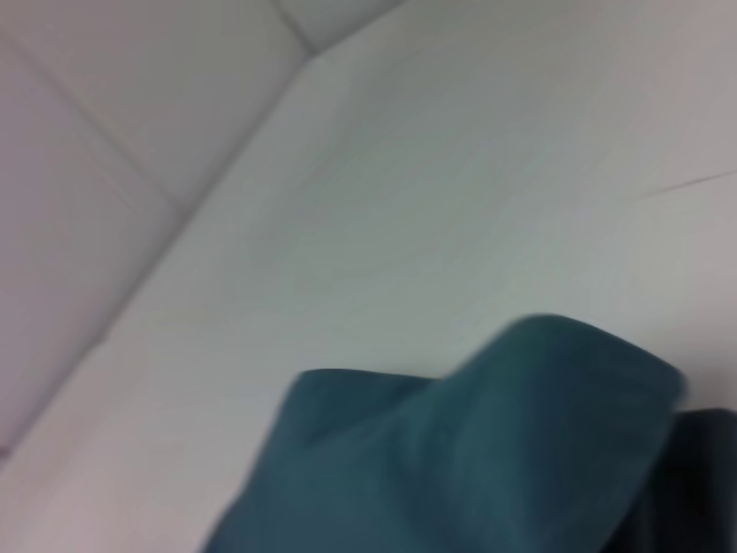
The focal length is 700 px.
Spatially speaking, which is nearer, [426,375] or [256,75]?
[426,375]

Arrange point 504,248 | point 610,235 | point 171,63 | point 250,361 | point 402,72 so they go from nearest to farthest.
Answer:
point 610,235
point 504,248
point 250,361
point 402,72
point 171,63

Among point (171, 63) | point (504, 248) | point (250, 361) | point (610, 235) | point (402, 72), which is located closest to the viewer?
point (610, 235)

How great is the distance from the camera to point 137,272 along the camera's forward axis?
943mm

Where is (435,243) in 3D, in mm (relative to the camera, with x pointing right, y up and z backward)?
(43, 26, -497)

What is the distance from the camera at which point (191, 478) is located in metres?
0.489

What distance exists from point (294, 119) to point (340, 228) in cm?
41.4

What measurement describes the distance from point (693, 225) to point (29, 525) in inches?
22.87

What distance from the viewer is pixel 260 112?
111.2 cm

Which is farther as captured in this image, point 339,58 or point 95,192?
point 339,58

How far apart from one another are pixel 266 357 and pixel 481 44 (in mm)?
390

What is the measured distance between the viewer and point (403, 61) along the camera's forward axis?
0.841 m

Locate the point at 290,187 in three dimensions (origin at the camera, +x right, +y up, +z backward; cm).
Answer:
(-9.6, 10.5, -79.6)

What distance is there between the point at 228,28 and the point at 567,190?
792 millimetres

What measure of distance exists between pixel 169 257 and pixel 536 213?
0.608 m

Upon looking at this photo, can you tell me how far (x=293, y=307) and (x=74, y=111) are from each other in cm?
51.2

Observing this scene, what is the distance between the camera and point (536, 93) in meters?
0.555

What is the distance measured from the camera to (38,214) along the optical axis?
33.79 inches

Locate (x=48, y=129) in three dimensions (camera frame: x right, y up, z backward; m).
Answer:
(-0.405, 0.186, -0.875)

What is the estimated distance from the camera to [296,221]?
709 mm

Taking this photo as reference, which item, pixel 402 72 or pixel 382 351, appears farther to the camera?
pixel 402 72

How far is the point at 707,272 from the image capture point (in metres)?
0.320

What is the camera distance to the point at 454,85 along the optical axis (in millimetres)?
682
